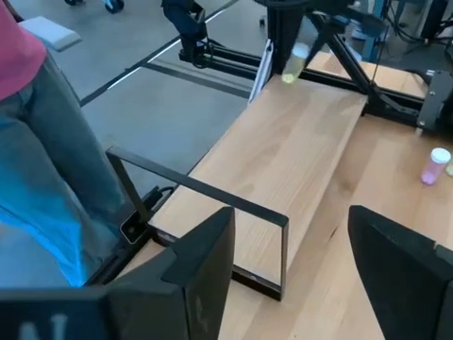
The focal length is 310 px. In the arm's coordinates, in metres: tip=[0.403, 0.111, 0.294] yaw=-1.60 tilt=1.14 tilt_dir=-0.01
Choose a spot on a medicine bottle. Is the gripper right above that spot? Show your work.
Medicine bottle: at (300, 52)
Going straight down, the gripper lands: below the image
Offset right in the image ≈ 0.031 m
Offset up in the image ≈ 0.368 m
Image right, in the arm's axes = (cos(yaw), sin(yaw)) = (cos(-1.60), sin(-1.60)) = (-0.029, -1.000)
Image up, in the arm's axes = (-sin(yaw), cos(yaw)) = (1.000, -0.029)
Move = offset right * image right + offset up * image up = 0.031 * (-0.029, -1.000) + 0.368 * (1.000, -0.029) = (0.367, -0.042) m
Goal = tip + move = (0.403, 0.111) + (0.367, -0.042) = (0.770, 0.069) m
Length of the move = sqrt(0.367^2 + (-0.042)^2) = 0.369 m
Lined up (within 0.02 m)? 0.369 >= 0.02, so no
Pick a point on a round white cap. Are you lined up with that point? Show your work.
Round white cap: at (441, 155)
Going straight down, the gripper lands: below the image
Offset right in the image ≈ 0.241 m
Offset up in the image ≈ 0.272 m
Image right, in the arm's axes = (cos(yaw), sin(yaw)) = (cos(-1.60), sin(-1.60)) = (-0.029, -1.000)
Image up, in the arm's axes = (-sin(yaw), cos(yaw)) = (1.000, -0.029)
Move = offset right * image right + offset up * image up = 0.241 * (-0.029, -1.000) + 0.272 * (1.000, -0.029) = (0.265, -0.249) m
Goal = tip + move = (0.403, 0.111) + (0.265, -0.249) = (0.668, -0.138) m
Length of the move = sqrt(0.265^2 + (-0.249)^2) = 0.364 m
Lined up (within 0.02 m)? 0.364 >= 0.02, so no
